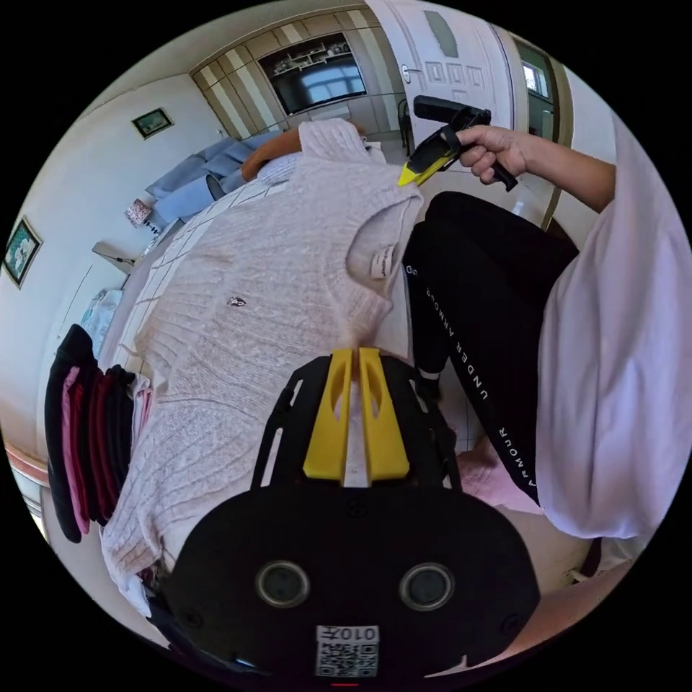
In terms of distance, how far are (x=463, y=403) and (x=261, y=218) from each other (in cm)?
97.9

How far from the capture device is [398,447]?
0.069 m

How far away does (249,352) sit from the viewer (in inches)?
9.85

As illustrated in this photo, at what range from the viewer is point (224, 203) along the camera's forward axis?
67.7 centimetres

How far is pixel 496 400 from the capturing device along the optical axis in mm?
245

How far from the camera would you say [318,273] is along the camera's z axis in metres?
0.273

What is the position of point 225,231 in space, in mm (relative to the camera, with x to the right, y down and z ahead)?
(-346, -347, 452)

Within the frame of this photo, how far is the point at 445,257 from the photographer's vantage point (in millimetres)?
327

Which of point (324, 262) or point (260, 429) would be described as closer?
point (260, 429)

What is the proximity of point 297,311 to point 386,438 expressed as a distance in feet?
0.730

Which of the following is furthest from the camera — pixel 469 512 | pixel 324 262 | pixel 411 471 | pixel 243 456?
pixel 324 262

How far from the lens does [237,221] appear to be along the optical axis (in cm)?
45.3

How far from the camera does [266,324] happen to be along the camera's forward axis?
0.863 ft

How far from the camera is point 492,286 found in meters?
0.270

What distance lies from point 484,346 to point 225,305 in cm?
42.0

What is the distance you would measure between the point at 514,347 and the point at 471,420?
668mm

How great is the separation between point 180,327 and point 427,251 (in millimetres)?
523

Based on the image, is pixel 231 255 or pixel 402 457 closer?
pixel 402 457

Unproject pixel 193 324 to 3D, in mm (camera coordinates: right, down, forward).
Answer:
(-289, -53, 313)

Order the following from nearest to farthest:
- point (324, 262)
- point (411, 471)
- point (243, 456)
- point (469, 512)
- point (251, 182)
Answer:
point (469, 512) < point (411, 471) < point (243, 456) < point (324, 262) < point (251, 182)

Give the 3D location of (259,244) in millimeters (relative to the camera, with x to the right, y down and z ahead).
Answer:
(-176, -217, 351)

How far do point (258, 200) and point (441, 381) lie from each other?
38.56 inches

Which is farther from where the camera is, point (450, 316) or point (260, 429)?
point (450, 316)
